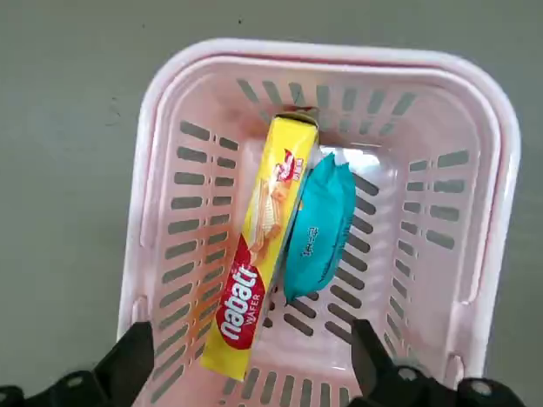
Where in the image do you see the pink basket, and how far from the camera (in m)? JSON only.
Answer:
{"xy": [168, 195], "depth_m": 0.210}

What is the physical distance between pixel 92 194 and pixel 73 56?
5.92 inches

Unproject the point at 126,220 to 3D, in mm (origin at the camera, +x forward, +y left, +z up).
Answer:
(361, 155, -18)

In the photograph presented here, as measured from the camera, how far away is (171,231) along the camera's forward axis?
0.22 meters

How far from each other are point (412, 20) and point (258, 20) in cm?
14.4

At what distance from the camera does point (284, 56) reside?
17.7 centimetres

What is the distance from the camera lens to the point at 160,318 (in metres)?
0.22

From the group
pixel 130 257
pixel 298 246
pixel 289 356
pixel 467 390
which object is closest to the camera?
pixel 467 390

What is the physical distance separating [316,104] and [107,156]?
0.25 m

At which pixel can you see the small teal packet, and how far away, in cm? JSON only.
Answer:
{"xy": [318, 225], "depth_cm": 27.9}

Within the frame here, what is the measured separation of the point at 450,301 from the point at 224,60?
0.592ft

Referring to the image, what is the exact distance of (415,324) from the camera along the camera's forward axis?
0.23 metres

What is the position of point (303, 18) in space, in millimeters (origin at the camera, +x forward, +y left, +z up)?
(323, -31, 178)

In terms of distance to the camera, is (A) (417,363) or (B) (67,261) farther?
(B) (67,261)

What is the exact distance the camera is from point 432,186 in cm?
23.1

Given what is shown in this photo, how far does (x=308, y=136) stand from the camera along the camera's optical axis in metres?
0.23

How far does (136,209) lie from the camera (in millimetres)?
193

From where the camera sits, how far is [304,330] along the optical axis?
332 millimetres

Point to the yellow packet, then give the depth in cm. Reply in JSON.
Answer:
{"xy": [258, 248], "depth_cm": 23.8}

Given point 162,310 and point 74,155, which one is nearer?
point 162,310
